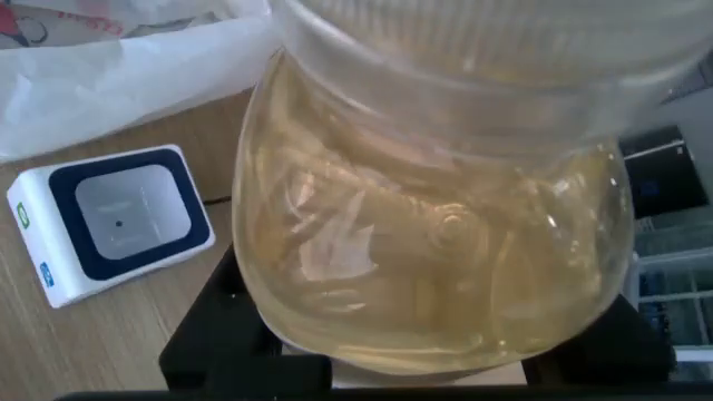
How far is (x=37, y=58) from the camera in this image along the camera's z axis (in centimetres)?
23.3

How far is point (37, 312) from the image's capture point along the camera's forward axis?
0.27 m

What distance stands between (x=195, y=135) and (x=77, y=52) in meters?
0.15

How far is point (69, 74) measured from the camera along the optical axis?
0.808ft

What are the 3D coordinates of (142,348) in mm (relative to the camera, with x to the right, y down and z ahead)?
(-185, 131, 312)

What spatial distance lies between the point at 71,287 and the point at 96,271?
0.058ft

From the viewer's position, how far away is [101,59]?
0.850ft

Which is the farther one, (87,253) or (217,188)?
(217,188)

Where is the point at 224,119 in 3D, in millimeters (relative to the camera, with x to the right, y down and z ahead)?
(-154, -94, 430)

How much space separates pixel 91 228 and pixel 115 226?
0.050ft

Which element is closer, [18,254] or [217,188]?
[18,254]

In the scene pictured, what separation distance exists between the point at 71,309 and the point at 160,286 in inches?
2.67

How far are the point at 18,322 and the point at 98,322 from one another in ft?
0.16

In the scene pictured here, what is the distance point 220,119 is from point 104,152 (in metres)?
0.14

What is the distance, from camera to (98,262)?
0.27m

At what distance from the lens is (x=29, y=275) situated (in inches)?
10.63

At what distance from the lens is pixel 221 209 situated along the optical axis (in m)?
0.40

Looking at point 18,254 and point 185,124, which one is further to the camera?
point 185,124

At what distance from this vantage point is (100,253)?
0.884 feet

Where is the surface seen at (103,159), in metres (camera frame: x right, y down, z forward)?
(-0.199, -0.031, 0.285)

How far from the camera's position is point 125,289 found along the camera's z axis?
31.3 cm
